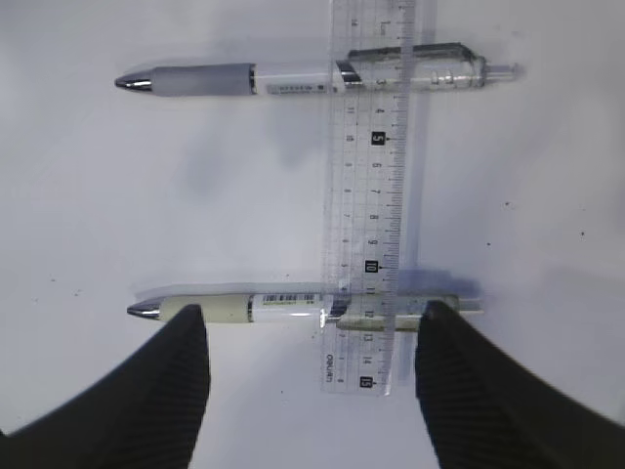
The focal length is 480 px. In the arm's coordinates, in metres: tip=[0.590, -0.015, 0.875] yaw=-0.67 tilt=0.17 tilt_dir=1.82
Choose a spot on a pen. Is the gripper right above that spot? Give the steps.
Pen: at (450, 65)
Going straight down, the gripper lands at: (330, 219)
Gap right in the picture ~ 0.041 m
Gap up in the picture ~ 0.059 m
Picture right, in the arm's axes = (cos(yaw), sin(yaw)) = (cos(-0.67), sin(-0.67)) = (0.784, -0.621)
Picture up, in the arm's axes = (-sin(yaw), cos(yaw)) = (0.621, 0.784)
Move = gap right * picture right + gap up * picture up = 0.041 * (0.784, -0.621) + 0.059 * (0.621, 0.784) = (0.069, 0.021) m
Target = tip + move = (0.590, -0.015) + (0.069, 0.021) = (0.659, 0.006) m
Distance to move = sqrt(0.069**2 + 0.021**2) = 0.072 m
Lined up (within 0.02 m)? 0.072 >= 0.02, so no
